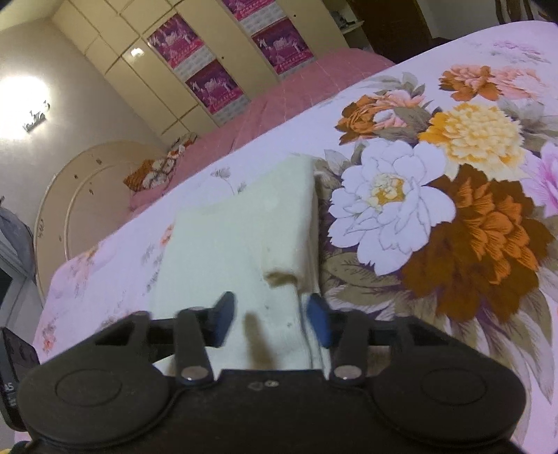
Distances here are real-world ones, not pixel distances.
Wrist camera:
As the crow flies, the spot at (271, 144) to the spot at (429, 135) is 25.0cm.
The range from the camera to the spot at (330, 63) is 136.7cm.
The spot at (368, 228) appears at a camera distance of 20.3cm.
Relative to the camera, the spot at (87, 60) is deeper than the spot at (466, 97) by 144.2cm.
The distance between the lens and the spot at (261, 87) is 215.9cm.
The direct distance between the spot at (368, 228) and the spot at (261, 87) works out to 242.0cm.
